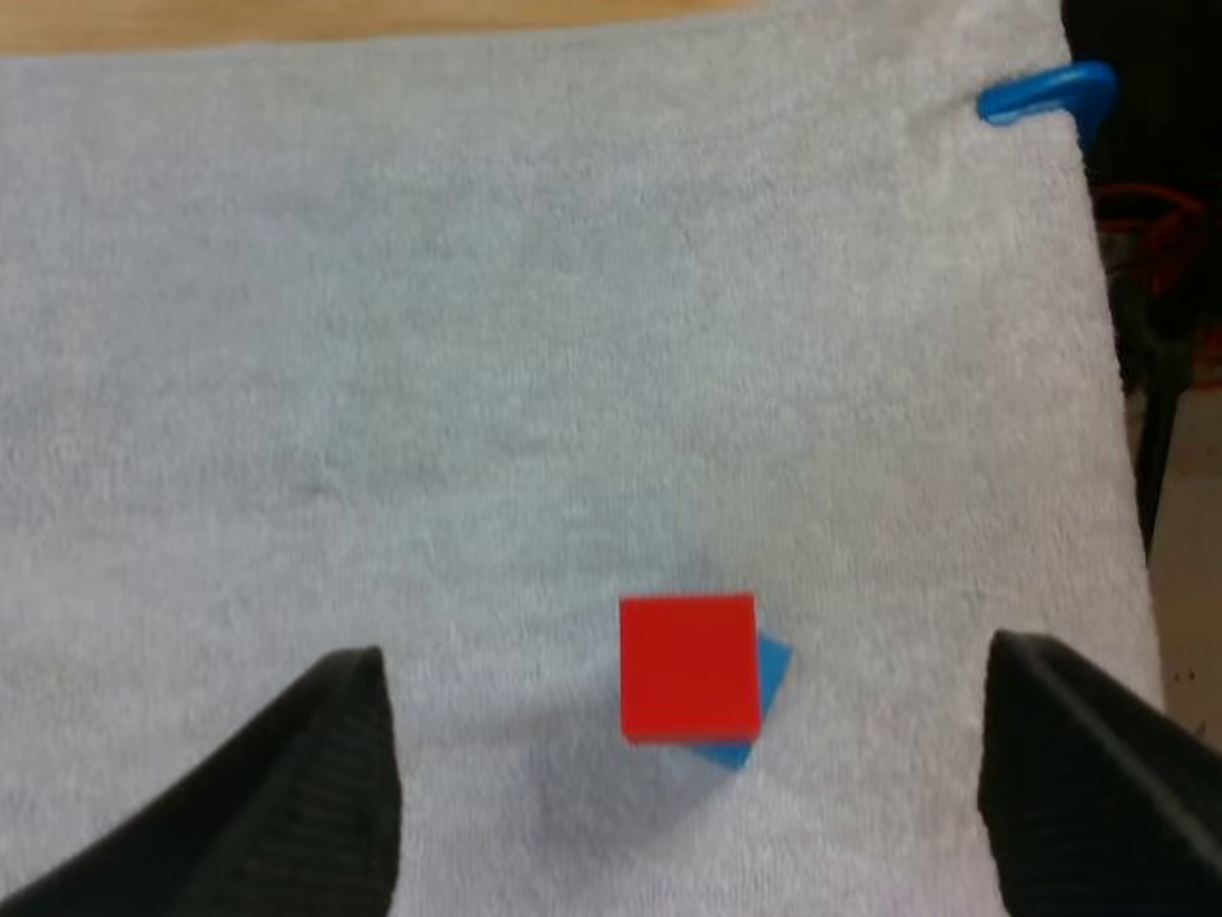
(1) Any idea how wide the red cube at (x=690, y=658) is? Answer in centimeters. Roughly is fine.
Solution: approximately 4 cm
